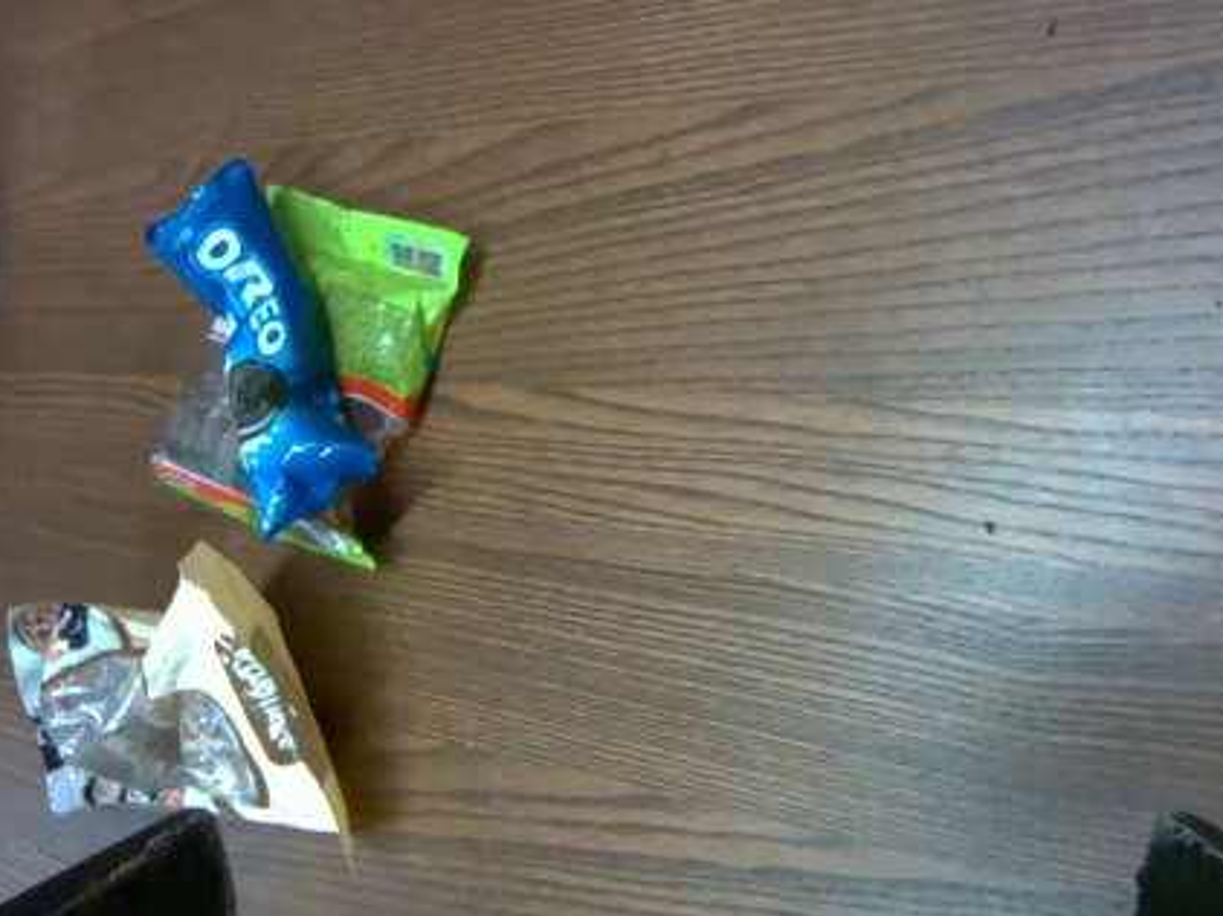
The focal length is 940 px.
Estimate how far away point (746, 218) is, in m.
0.381
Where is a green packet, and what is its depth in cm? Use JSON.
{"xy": [381, 262], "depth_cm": 43.7}
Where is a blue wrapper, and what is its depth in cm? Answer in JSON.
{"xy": [218, 244], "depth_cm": 40.6}
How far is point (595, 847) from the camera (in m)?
0.396
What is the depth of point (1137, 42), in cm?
32.4
